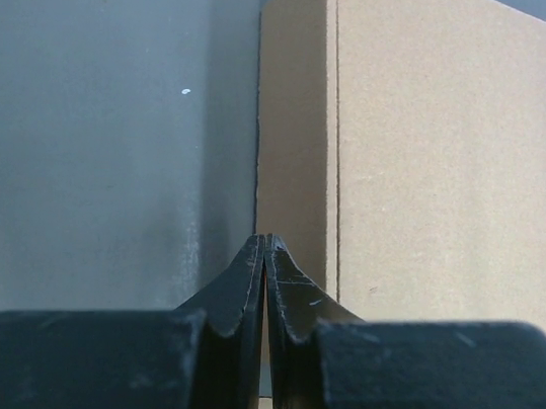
Is point (139, 337) nearer to the camera than point (199, 194), or the other way round? Tell me briefly.
=> Point (139, 337) is the nearer one.
Does point (290, 73) appear closer to the camera than point (524, 81) in this picture? Answer yes or no.
=> yes
Give me the depth of point (113, 265). Tell me briefly.
=> The camera is 171 millimeters from point (113, 265).
From where this photo was taken, how far away is point (142, 27)? Tell me briefly.
=> Estimated at 179 millimeters.
Let me check the distance from point (139, 337) to point (142, 27). Tell me briefly.
=> I get 181 millimeters.
